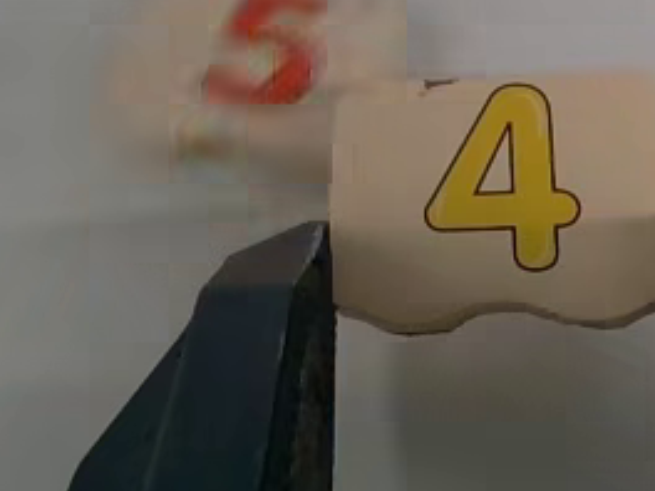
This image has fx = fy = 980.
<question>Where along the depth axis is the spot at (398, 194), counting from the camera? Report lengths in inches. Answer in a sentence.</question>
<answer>The camera's distance to the spot at (398, 194) comes out to 3.8 inches.</answer>
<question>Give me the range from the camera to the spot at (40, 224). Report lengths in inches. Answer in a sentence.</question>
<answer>The range from the camera to the spot at (40, 224) is 4.7 inches.</answer>
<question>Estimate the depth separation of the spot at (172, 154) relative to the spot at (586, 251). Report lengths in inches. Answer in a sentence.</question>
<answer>Depth-wise, the spot at (172, 154) exceeds the spot at (586, 251) by 1.2 inches.</answer>
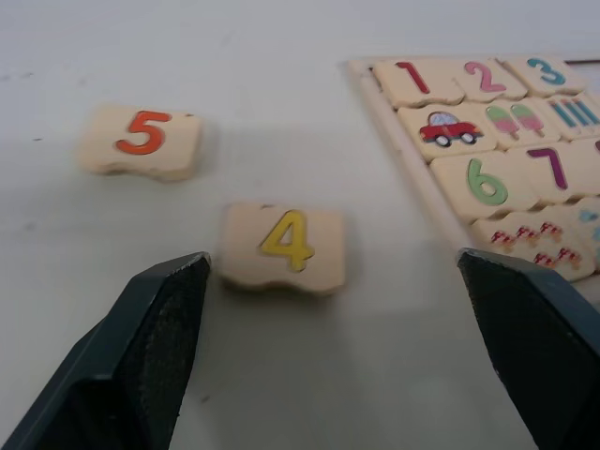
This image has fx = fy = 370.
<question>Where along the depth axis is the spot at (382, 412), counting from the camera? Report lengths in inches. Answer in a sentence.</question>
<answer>The camera's distance to the spot at (382, 412) comes out to 3.7 inches.</answer>
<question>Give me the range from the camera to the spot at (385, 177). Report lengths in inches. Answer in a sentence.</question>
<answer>The range from the camera to the spot at (385, 177) is 5.3 inches.</answer>
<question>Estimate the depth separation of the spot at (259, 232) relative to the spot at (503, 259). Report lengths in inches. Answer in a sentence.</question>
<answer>Depth-wise, the spot at (259, 232) exceeds the spot at (503, 259) by 1.1 inches.</answer>
